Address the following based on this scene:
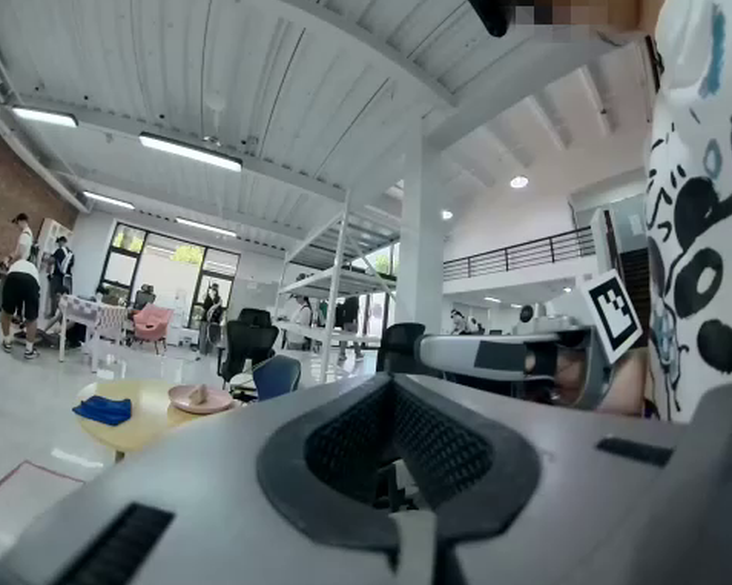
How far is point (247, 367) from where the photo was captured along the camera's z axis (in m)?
2.342

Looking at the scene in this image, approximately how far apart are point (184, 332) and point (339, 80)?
6213 millimetres

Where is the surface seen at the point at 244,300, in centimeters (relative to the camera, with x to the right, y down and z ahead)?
(-303.9, 24.1, 559.4)

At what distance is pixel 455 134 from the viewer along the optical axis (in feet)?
5.302

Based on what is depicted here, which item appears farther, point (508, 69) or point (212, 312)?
point (212, 312)

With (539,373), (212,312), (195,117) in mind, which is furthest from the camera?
(212,312)

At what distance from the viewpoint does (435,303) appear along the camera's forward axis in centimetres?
158.4

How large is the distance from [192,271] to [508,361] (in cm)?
691.1

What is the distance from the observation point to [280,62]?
129.9 centimetres

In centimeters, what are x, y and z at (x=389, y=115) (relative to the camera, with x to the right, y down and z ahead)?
(19.0, -165.0, 180.2)

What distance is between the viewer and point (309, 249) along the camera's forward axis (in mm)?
2642

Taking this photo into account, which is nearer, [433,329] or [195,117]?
[433,329]

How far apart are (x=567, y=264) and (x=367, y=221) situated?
22.139 feet

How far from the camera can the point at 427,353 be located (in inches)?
6.86

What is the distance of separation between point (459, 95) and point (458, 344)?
6.912ft

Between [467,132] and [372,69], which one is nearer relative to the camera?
[372,69]

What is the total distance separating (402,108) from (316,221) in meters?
3.082

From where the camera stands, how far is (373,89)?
1.528 m

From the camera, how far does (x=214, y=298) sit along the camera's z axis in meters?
4.976

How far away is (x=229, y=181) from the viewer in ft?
10.503

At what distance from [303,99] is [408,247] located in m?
1.704

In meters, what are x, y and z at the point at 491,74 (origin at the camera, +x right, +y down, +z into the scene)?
(0.888, -1.557, 1.094)

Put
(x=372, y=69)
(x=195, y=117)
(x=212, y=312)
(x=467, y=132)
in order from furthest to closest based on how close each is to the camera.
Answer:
1. (x=212, y=312)
2. (x=195, y=117)
3. (x=467, y=132)
4. (x=372, y=69)
